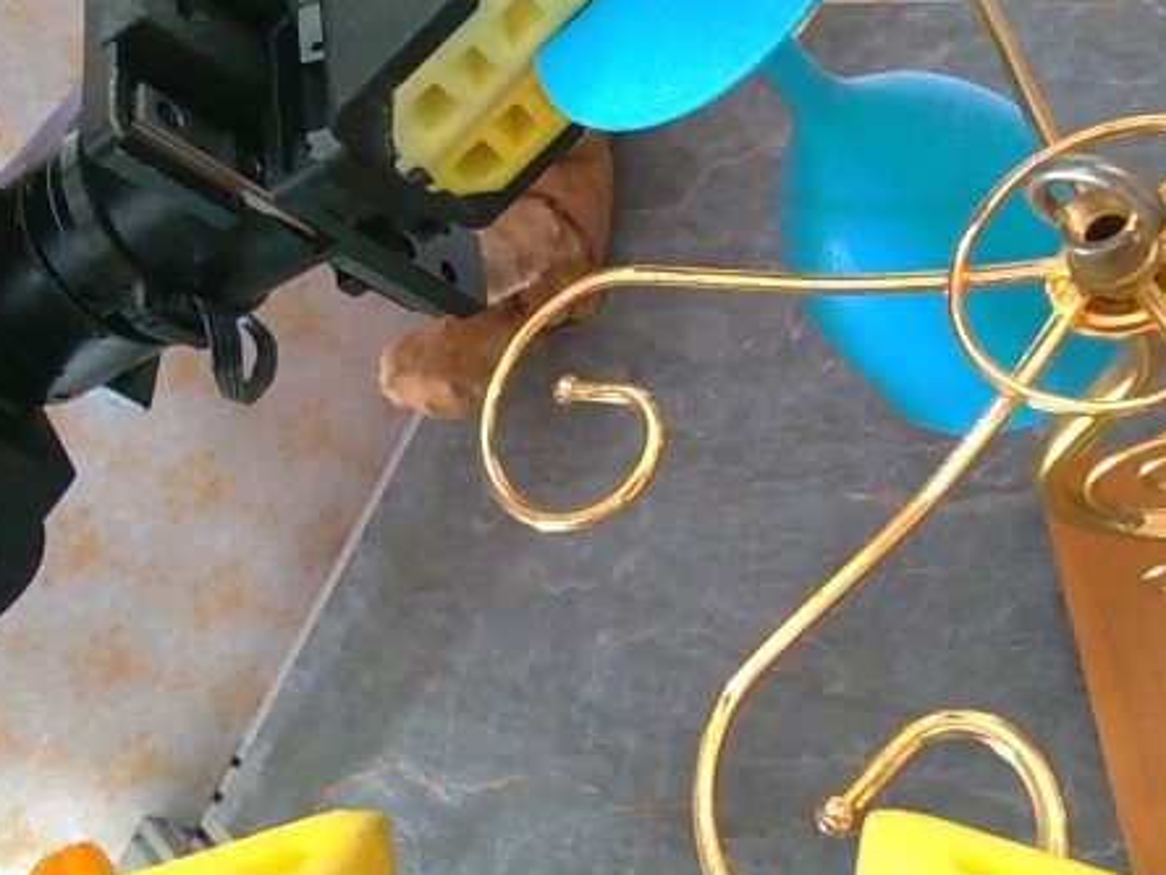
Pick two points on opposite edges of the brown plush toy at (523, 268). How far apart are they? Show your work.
Physical span ≈ 21.3 cm
Edges: (401, 404), (611, 171)
Span in the image = √((611 − 401)² + (404 − 171)²) = 314 px
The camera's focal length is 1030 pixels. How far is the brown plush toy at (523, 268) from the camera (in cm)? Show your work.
Depth = focal length × physical span / span in the image = 1030 × 21.3 / 314 = 69.9 cm
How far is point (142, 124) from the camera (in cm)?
19.6
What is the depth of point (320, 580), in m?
0.85
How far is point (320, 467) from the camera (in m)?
0.82
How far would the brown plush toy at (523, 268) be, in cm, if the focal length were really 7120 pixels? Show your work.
Depth = focal length × physical span / span in the image = 7120 × 21.3 / 314 = 483.0 cm
